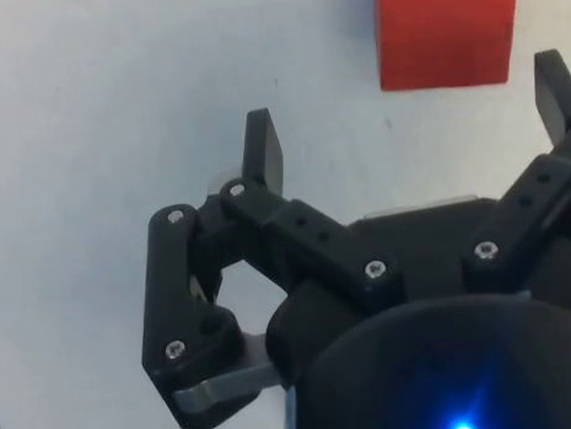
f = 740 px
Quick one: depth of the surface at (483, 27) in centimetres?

Relative to the camera, the surface at (483, 27) sits at a depth of 26.3 cm.

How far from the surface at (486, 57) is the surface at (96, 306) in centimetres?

In the real scene, the surface at (96, 306) and the surface at (486, 57) are separated by 28.7 cm, point to point.

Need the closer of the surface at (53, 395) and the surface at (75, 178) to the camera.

Between the surface at (53, 395) and the surface at (75, 178), the one more in the foreground is the surface at (75, 178).

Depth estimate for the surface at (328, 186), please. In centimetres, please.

Seen from the camera, the surface at (328, 186) lies at a depth of 38.6 cm.

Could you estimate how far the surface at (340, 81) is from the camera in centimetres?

The camera is separated from the surface at (340, 81) by 34.5 cm.

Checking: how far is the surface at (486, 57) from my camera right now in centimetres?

Looking through the camera, the surface at (486, 57) is about 27.2 cm away.

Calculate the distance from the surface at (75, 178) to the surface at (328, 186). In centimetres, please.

The surface at (328, 186) lies at a distance from the surface at (75, 178) of about 13.2 cm.

